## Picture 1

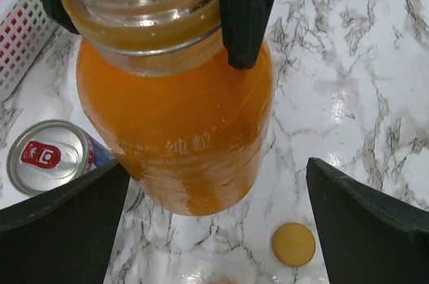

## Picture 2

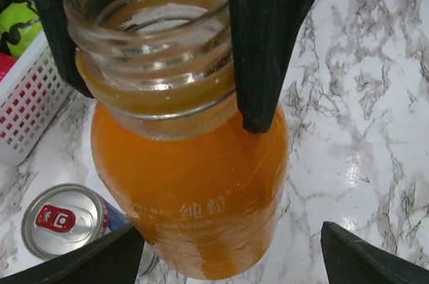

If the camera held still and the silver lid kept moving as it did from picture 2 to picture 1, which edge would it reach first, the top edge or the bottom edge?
the top edge
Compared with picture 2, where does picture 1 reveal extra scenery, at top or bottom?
bottom
